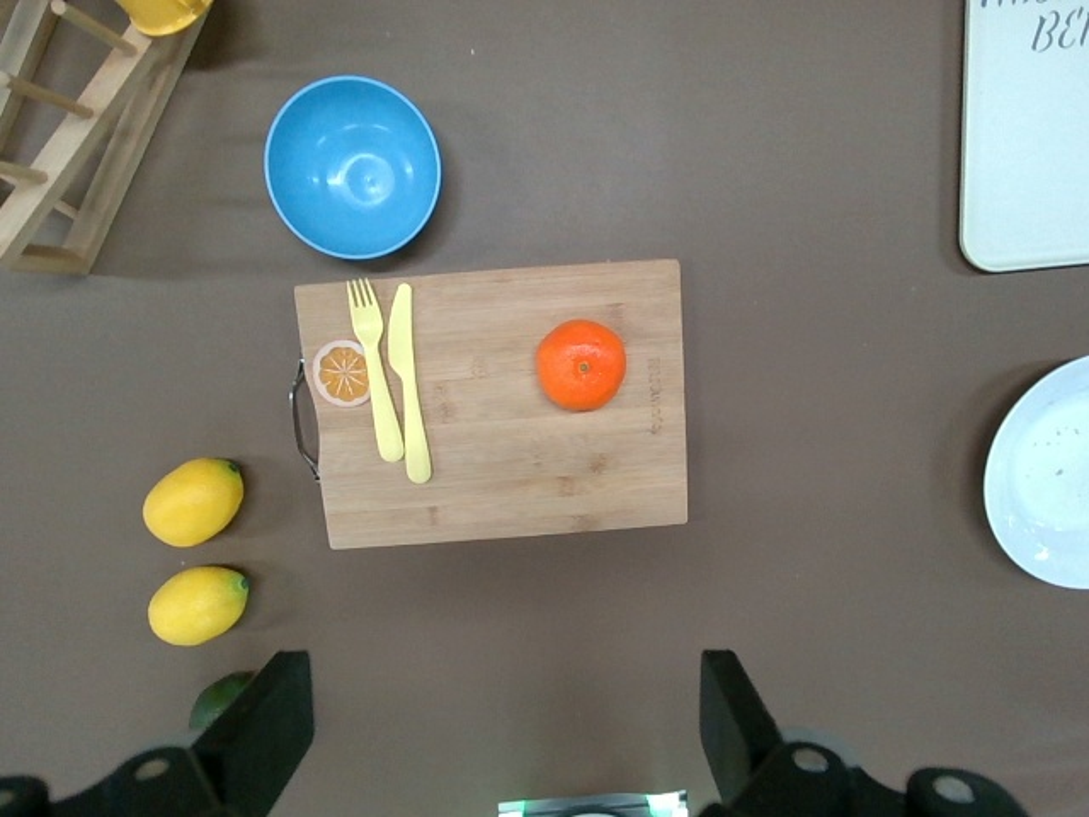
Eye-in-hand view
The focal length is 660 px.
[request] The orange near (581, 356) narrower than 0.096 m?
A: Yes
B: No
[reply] A
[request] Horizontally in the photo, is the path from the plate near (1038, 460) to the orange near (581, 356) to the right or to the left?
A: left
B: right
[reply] A
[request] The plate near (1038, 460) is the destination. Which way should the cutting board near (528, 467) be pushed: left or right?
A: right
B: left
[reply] A
